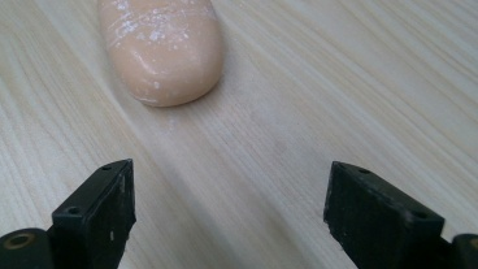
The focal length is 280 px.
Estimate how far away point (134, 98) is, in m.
0.15
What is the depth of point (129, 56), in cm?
12.9
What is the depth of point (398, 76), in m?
0.15
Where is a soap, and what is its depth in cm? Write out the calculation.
Location: (161, 33)
Edge pixels: (108, 53), (224, 53)
Apparent span = 224 − 108 = 116 px
Actual span ≈ 5.5 cm
Distance = focal length × actual span ÷ apparent span = 280 × 5.5 ÷ 116 = 13.3 cm
